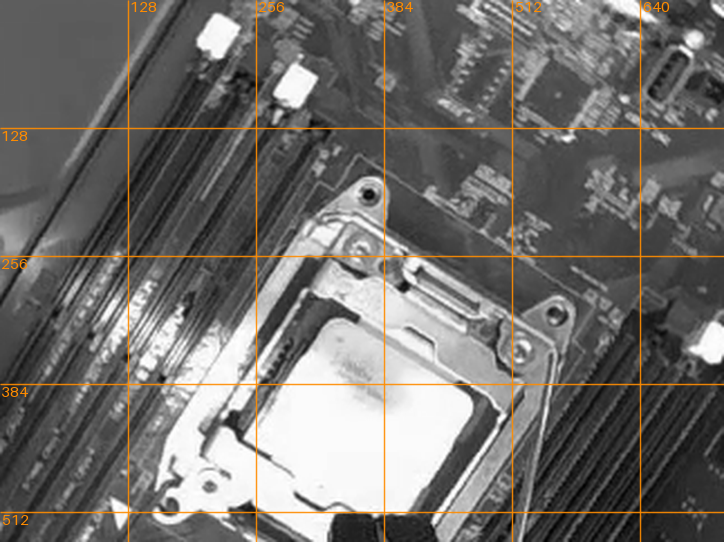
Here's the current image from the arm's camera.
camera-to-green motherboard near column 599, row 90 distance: 22.2 centimeters
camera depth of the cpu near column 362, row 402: 22.2 centimeters
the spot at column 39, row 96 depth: 15.9 centimeters
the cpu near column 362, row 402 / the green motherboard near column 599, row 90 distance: 9.7 centimeters
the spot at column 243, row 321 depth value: 22.3 centimeters
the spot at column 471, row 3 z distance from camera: 21.6 centimeters
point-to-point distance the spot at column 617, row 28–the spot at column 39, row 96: 14.0 centimeters
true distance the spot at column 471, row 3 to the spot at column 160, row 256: 9.9 centimeters
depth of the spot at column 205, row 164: 21.5 centimeters
